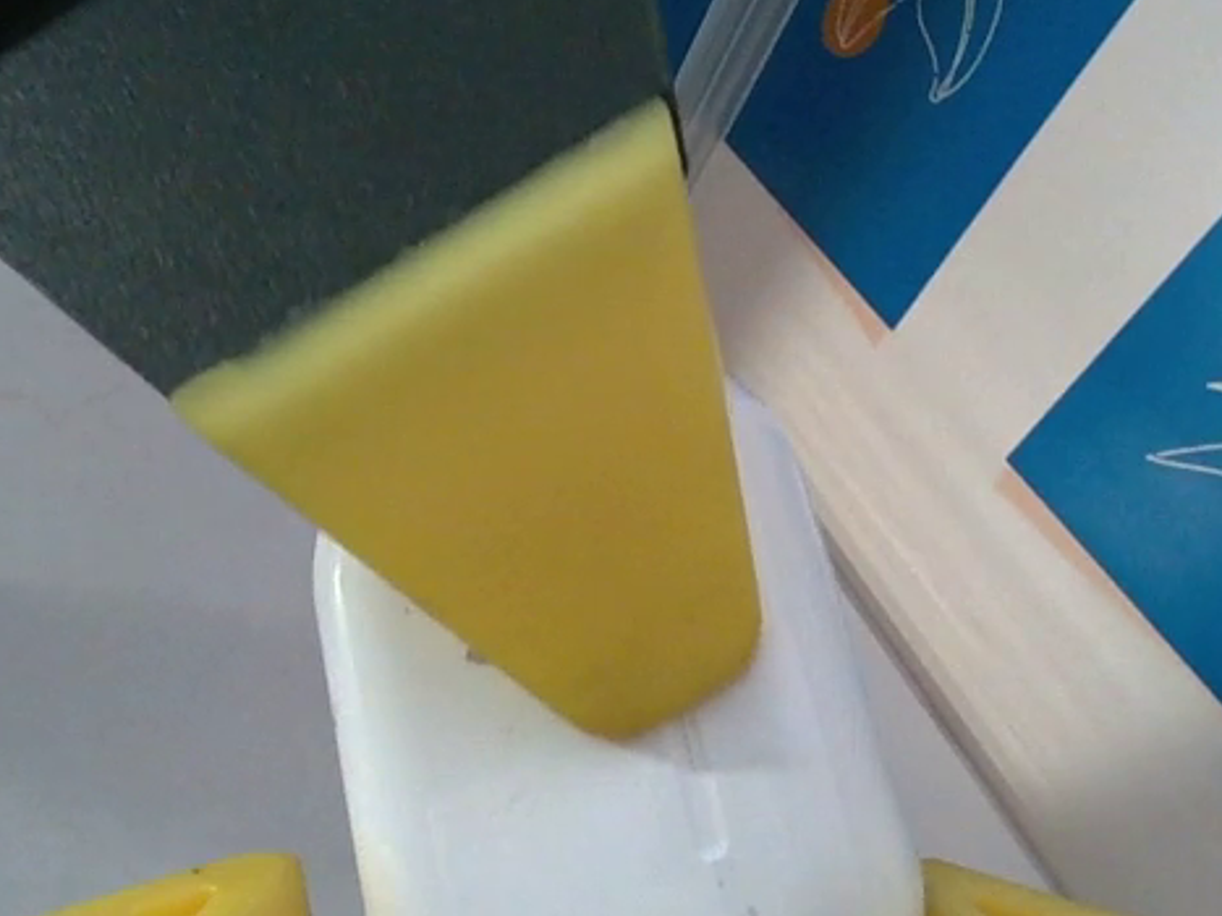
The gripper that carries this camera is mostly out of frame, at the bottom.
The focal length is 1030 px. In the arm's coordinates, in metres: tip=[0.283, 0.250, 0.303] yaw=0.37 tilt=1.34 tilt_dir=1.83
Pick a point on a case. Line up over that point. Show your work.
Case: pixel (535, 804)
Spot straight below the gripper: (593, 906)
Gap right in the image ≈ -0.013 m
Gap up in the image ≈ -0.003 m
Image right, in the arm's axes = (cos(yaw), sin(yaw)) = (cos(0.37), sin(0.37)) = (0.932, 0.362)
Image up, in the arm's axes = (-sin(yaw), cos(yaw)) = (-0.362, 0.932)
Move = gap right × image right + gap up × image up = -0.013 × (0.932, 0.362) + (-0.003) × (-0.362, 0.932) = (-0.011, -0.008) m
Goal = tip + move = (0.283, 0.250) + (-0.011, -0.008) = (0.272, 0.242) m
Distance to move = √((-0.011)² + (-0.008)²) = 0.014 m
Lined up to begin with (within 0.02 m)? 0.014 < 0.02, so yes
